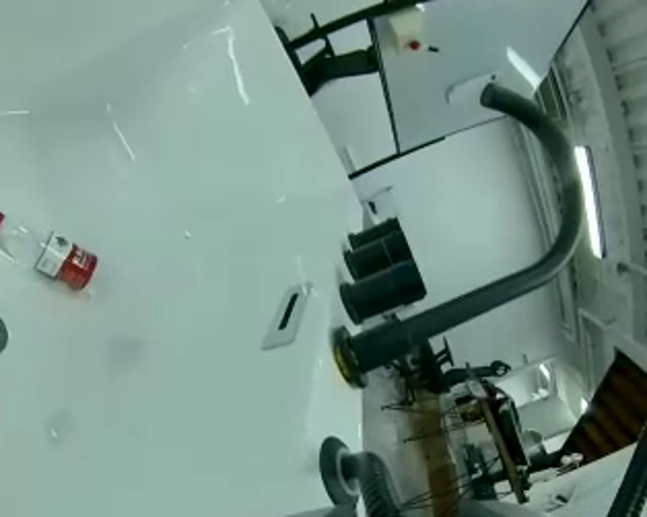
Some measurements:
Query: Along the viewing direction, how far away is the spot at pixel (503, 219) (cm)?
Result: The depth is 367 cm.
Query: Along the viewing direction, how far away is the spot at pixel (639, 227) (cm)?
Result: The depth is 206 cm.
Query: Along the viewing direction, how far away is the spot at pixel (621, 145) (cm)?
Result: The depth is 199 cm.
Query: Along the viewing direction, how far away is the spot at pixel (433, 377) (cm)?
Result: The depth is 262 cm.
